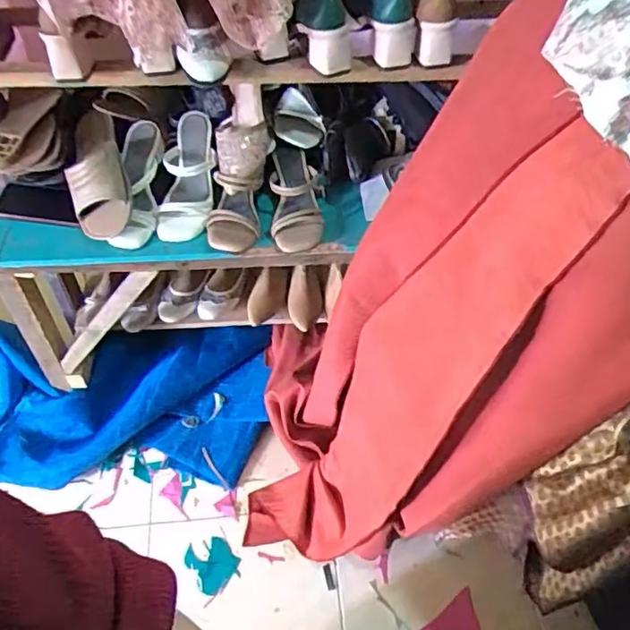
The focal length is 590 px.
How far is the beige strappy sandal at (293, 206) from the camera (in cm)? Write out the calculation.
Edge pixels: (292, 147), (295, 253)
True size: about 17.8 cm
Apparent size = sqrt((295 - 292)^2 + (253 - 147)^2) = 106 px
Distance from the camera = focal length * true size / apparent size = 590 * 17.8 / 106 = 99.1 cm
